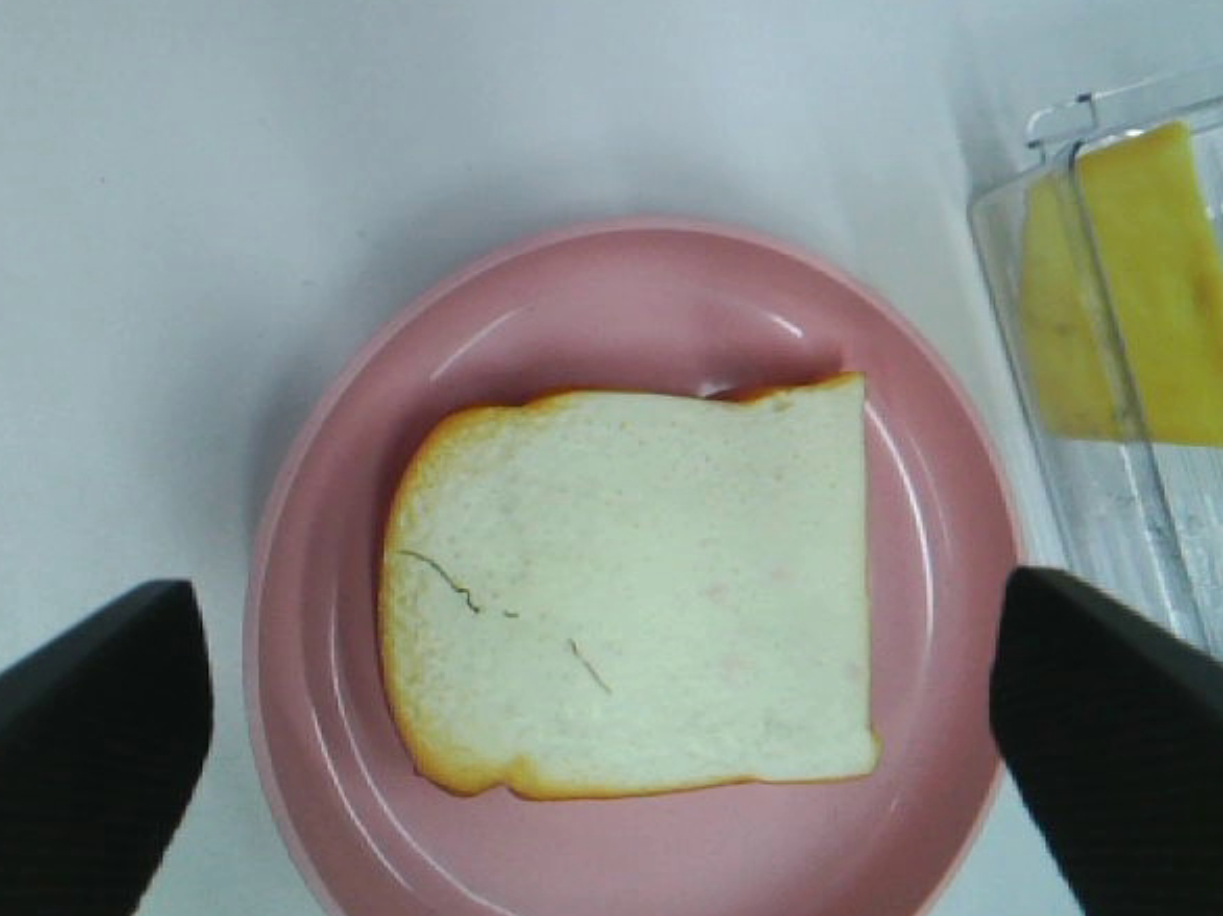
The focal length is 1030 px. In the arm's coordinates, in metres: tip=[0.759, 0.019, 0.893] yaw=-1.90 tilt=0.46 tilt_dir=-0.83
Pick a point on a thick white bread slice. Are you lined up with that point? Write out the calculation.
Thick white bread slice: at (627, 599)
Spot straight below the gripper: (459, 520)
Error right in the image ≈ 0.043 m
Error up in the image ≈ -0.021 m
Image right, in the arm's axes = (cos(yaw), sin(yaw)) = (cos(-1.90), sin(-1.90)) = (-0.323, -0.946)
Image up, in the arm's axes = (-sin(yaw), cos(yaw)) = (0.946, -0.323)
Move = error right * image right + error up * image up = 0.043 * (-0.323, -0.946) + (-0.021) * (0.946, -0.323) = (-0.034, -0.034) m
Goal = tip + move = (0.759, 0.019) + (-0.034, -0.034) = (0.725, -0.015) m
Length of the move = sqrt((-0.034)^2 + (-0.034)^2) = 0.048 m
Lined up (within 0.02 m)? 0.048 >= 0.02, so no
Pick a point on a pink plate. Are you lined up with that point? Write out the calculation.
Pink plate: at (639, 305)
Spot straight below the gripper: (459, 520)
Error right in the image ≈ 0.051 m
Error up in the image ≈ 0.057 m
Image right, in the arm's axes = (cos(yaw), sin(yaw)) = (cos(-1.90), sin(-1.90)) = (-0.323, -0.946)
Image up, in the arm's axes = (-sin(yaw), cos(yaw)) = (0.946, -0.323)
Move = error right * image right + error up * image up = 0.051 * (-0.323, -0.946) + 0.057 * (0.946, -0.323) = (0.037, -0.067) m
Goal = tip + move = (0.759, 0.019) + (0.037, -0.067) = (0.796, -0.048) m
Length of the move = sqrt(0.037^2 + (-0.067)^2) = 0.077 m
Lined up (within 0.02 m)? 0.077 >= 0.02, so no
